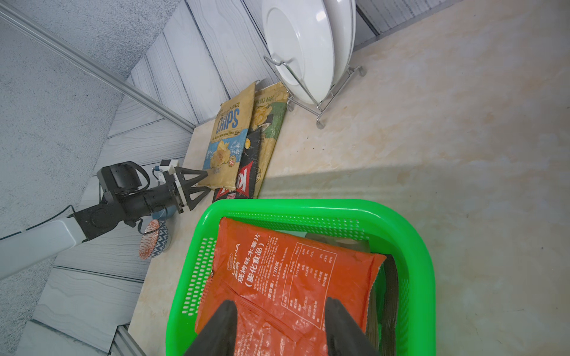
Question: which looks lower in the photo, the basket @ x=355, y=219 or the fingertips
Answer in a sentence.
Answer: In the photo, the fingertips appear lower than the basket @ x=355, y=219.

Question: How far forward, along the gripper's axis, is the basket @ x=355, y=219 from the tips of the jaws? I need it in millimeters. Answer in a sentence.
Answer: The basket lies ahead of the gripper tips, along the gripper axis, by 119 millimeters.

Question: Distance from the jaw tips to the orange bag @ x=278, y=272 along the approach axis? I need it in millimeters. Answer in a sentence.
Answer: Looking down the gripper's axis, the fingertips are behind the orange bag by 119 millimeters.

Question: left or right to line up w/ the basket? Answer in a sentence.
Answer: The basket lies to the gripper's right.

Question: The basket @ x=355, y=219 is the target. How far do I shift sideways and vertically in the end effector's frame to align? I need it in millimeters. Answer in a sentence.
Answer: The alignment correction needed for the basket @ x=355, y=219 in gripper coordinates is 79 millimeters right and 36 millimeters down.

